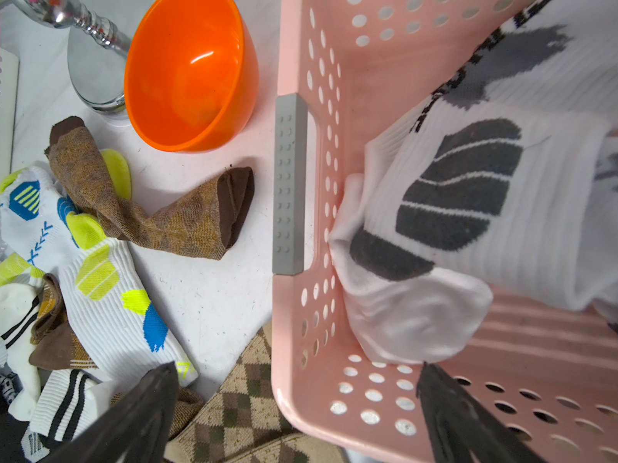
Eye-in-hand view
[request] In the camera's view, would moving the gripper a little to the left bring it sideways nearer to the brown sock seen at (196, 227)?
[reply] yes
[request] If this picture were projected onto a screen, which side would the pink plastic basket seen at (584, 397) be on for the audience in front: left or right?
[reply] right
